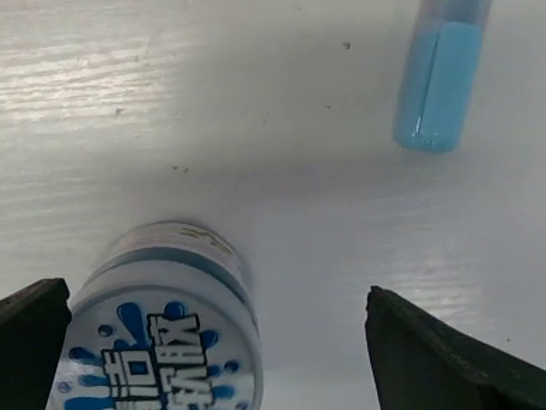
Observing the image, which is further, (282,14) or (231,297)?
(282,14)

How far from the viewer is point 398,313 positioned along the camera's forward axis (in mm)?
121

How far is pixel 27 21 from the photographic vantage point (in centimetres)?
19.2

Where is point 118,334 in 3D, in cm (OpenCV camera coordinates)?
(-4.2, 3.5, 14.7)

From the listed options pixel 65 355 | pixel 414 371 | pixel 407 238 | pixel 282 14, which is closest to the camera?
pixel 414 371

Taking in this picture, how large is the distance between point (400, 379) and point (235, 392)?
5.5 centimetres

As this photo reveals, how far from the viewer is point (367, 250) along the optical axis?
22.5 centimetres

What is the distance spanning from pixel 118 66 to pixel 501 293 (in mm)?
178

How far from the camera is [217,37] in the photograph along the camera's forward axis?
0.201m

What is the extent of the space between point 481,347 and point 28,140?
170mm

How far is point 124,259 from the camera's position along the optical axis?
163 mm

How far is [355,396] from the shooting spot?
0.780 ft

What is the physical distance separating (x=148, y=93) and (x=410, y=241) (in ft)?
0.385

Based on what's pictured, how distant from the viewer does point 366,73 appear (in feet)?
0.690

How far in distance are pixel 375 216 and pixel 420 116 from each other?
1.69 inches

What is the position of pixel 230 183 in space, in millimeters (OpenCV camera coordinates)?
(-17, -8, 212)

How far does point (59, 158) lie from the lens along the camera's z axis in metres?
0.203

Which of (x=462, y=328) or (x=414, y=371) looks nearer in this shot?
(x=414, y=371)

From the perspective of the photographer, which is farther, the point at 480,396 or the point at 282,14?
the point at 282,14

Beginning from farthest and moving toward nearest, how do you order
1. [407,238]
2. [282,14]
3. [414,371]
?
[407,238] → [282,14] → [414,371]

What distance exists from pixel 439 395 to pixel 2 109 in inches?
6.96

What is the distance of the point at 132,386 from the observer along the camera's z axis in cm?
15.1

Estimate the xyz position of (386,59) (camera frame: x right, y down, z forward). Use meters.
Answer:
(0.041, -0.053, 0.210)
